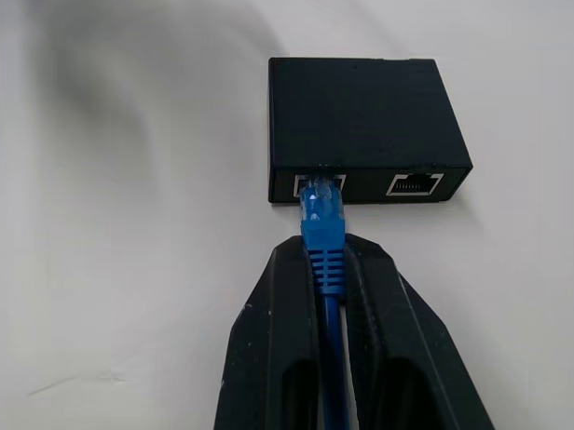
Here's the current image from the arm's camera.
**Which is further off, the spot at pixel 304,155 or the spot at pixel 280,305? Format: JSON**
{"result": "spot at pixel 304,155"}

**If I'm looking through this camera, how far away is the spot at pixel 196,123, in inches? Format: JSON**
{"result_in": 5.5}

**Which has the larger distance to the camera, the spot at pixel 355,415 or the spot at pixel 340,107? Format: JSON**
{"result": "spot at pixel 340,107"}

**In this picture, how far from the camera is the spot at pixel 105,358, in inches? Format: JSON**
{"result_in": 3.8}

